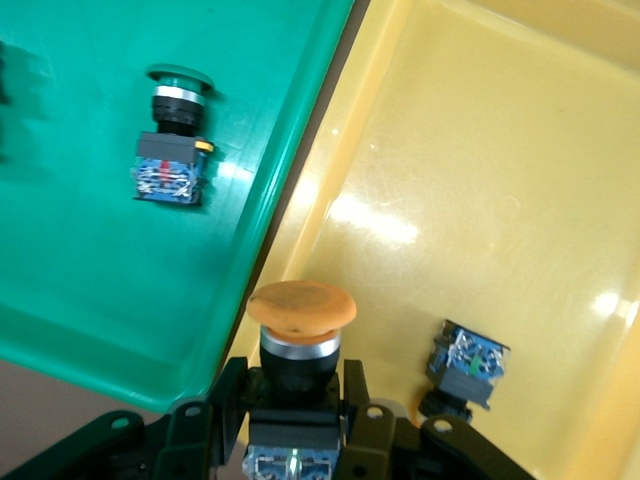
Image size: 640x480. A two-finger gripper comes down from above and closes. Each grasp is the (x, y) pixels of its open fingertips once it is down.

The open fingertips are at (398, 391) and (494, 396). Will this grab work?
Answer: Yes

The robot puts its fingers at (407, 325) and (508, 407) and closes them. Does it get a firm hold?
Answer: Yes

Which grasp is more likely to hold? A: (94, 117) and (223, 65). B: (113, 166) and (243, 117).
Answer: B

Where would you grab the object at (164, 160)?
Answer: [[136, 135], [232, 149]]

